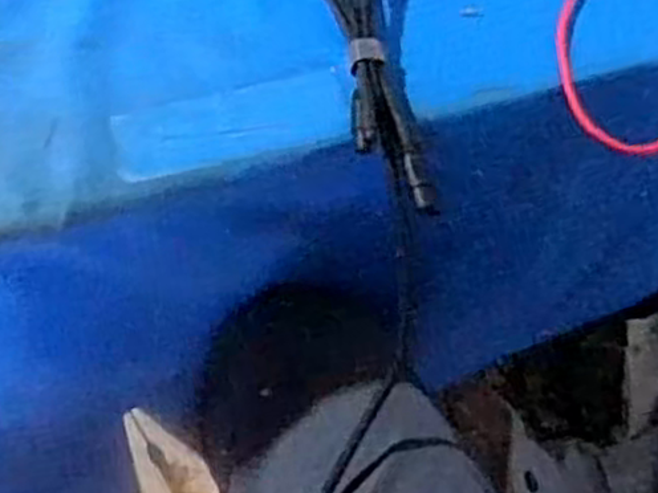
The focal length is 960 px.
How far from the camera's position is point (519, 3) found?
0.520 meters

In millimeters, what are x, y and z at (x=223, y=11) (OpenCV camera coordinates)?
(-55, -122, 492)

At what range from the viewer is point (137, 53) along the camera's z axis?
473 millimetres

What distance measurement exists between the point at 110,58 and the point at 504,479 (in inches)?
24.33

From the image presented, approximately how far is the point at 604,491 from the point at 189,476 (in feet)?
2.555

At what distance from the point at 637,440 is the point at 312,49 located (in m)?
0.690

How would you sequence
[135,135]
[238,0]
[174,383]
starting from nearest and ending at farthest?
[135,135], [238,0], [174,383]

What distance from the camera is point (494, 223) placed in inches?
32.13

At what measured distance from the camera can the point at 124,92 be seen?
460mm

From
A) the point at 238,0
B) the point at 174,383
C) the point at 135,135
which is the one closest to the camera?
the point at 135,135

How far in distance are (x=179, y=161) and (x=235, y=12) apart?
0.096 metres

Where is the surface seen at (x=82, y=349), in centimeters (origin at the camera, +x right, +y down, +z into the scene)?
(-15.5, 6.5, 59.6)

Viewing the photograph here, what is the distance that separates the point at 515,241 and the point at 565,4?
345mm

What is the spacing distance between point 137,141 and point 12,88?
0.068 metres

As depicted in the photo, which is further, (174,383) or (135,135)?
(174,383)

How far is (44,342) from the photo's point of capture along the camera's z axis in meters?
0.563

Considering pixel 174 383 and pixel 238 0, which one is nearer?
pixel 238 0

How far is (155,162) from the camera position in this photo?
1.453ft

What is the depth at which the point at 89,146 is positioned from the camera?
1.445 feet

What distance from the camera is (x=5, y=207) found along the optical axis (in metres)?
0.420

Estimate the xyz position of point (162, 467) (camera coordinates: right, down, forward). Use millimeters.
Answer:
(-60, 79, 342)

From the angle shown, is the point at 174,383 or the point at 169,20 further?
the point at 174,383

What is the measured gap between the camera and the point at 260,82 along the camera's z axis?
470 millimetres
